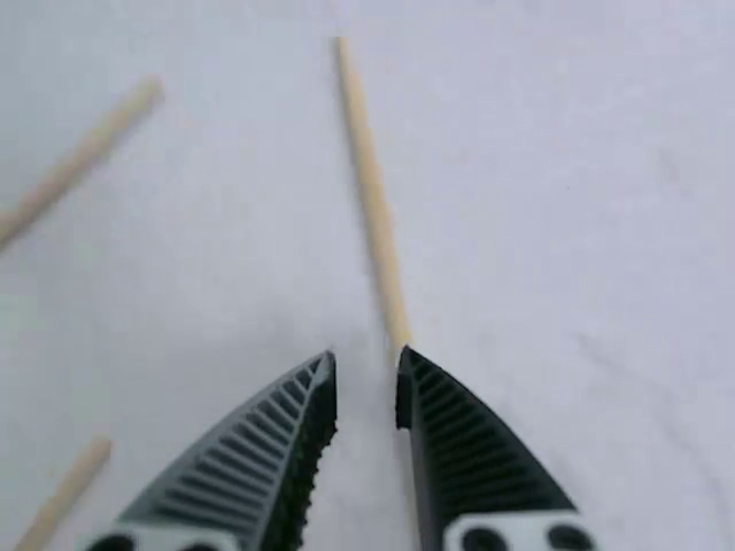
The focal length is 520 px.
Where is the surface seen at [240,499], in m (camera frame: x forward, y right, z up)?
(0.087, -0.019, -0.038)

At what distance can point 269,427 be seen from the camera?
0.103m

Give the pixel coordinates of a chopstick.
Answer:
(372, 206)

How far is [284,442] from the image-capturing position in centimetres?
10.1

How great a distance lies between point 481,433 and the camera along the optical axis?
0.335ft

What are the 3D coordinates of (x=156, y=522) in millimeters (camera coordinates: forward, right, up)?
(80, -31, -39)

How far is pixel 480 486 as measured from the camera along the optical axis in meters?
0.090

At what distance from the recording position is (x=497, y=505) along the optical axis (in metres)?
0.086

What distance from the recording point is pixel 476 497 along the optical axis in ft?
0.288

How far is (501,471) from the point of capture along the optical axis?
93mm

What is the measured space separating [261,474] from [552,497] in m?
0.050

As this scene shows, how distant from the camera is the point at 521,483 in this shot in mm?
90
